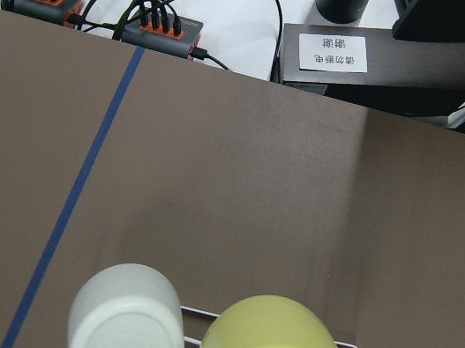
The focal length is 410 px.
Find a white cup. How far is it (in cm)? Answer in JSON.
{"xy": [126, 337], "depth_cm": 20.6}
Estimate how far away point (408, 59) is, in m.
0.483
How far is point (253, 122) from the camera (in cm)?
41.7
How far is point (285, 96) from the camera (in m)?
0.427
